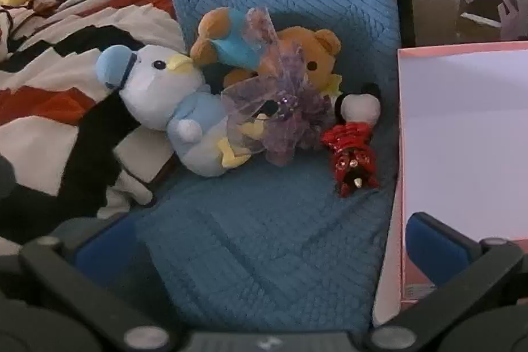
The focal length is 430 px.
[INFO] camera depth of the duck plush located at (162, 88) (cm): 56
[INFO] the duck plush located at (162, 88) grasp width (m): 0.10
